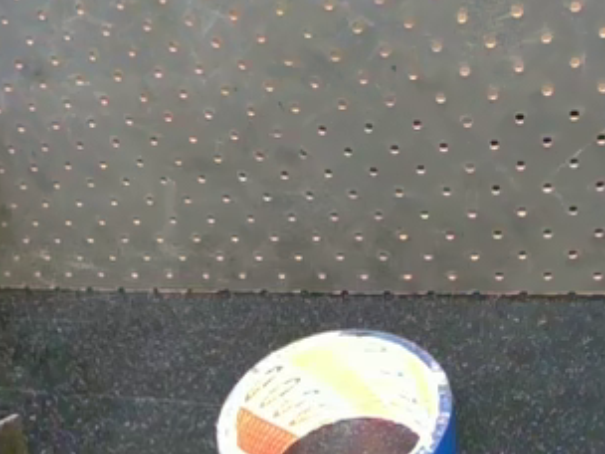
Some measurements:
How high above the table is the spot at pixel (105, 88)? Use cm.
13.6
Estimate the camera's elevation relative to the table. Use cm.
23.6
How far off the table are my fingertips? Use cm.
16.1
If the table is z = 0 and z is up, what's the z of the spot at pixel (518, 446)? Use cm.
0.0
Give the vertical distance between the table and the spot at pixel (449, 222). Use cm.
4.6
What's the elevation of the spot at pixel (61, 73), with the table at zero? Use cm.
14.7
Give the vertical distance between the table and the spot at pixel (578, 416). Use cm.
0.0
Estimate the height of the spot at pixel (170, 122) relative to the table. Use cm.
11.3
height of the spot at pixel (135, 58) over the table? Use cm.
15.1
